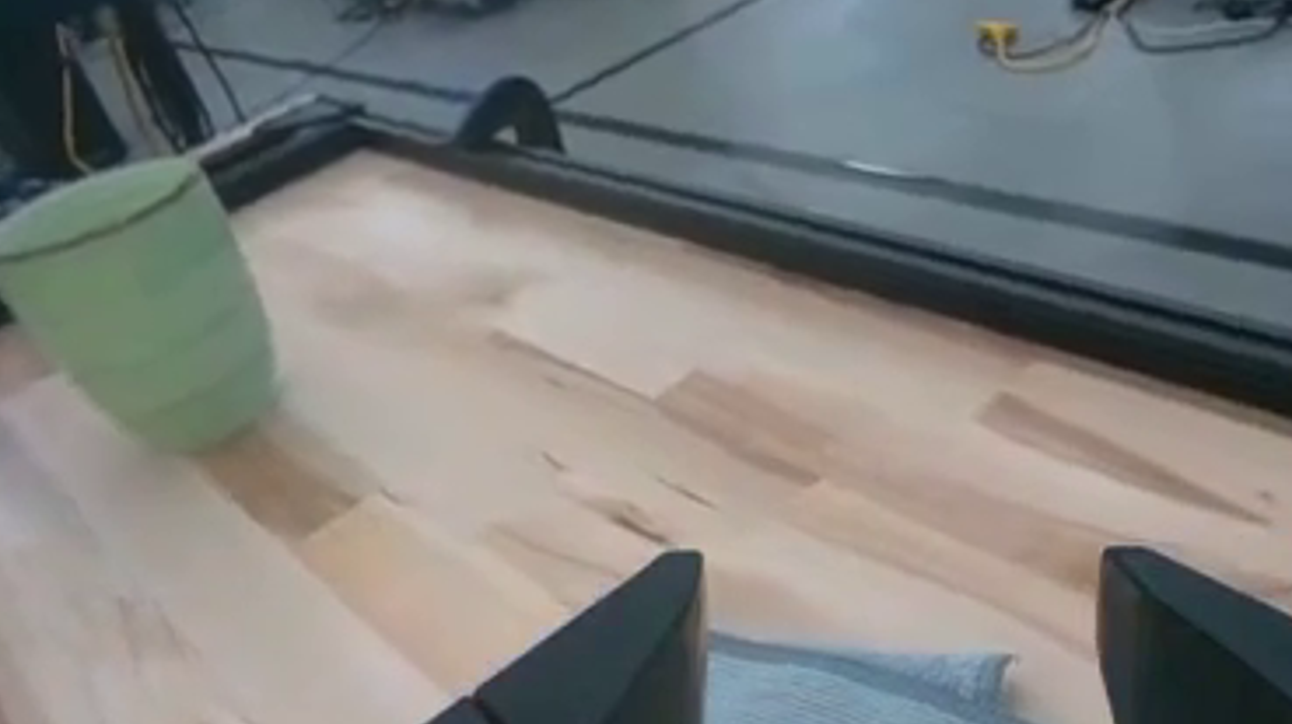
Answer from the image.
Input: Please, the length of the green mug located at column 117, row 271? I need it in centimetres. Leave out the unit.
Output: 12.3
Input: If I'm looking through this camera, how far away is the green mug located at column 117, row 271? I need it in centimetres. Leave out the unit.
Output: 42.8
